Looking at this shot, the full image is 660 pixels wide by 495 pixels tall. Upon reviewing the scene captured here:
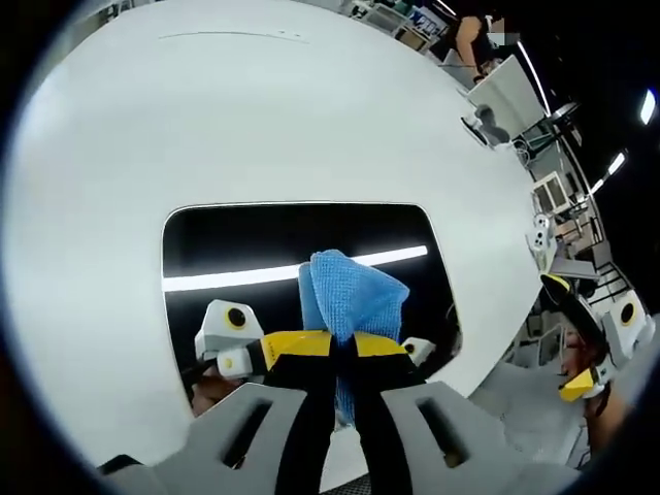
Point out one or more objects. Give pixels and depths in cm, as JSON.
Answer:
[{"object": "crumpled blue cleaning cloth", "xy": [349, 294], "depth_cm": 12.0}, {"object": "broad white table", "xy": [258, 113], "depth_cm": 17.4}]

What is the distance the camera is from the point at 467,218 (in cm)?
27.3

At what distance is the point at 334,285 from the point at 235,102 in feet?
0.649

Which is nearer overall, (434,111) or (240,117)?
(240,117)

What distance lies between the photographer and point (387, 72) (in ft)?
1.201

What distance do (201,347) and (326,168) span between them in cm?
16.7

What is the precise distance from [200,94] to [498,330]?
0.473m

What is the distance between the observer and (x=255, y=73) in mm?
194

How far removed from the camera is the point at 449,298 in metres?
0.196

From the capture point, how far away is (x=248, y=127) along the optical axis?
16.4 cm

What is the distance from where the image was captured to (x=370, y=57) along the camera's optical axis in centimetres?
37.7

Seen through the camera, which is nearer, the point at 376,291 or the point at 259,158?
the point at 376,291

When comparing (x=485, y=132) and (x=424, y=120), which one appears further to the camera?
(x=485, y=132)

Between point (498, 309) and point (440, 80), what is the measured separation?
0.876m

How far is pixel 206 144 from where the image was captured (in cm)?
14.2

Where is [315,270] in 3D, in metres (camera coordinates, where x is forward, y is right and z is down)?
(0.126, -0.014, 0.016)

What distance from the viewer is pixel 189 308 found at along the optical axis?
0.102 metres

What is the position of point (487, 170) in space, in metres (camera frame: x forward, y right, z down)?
(0.417, 0.357, -0.174)
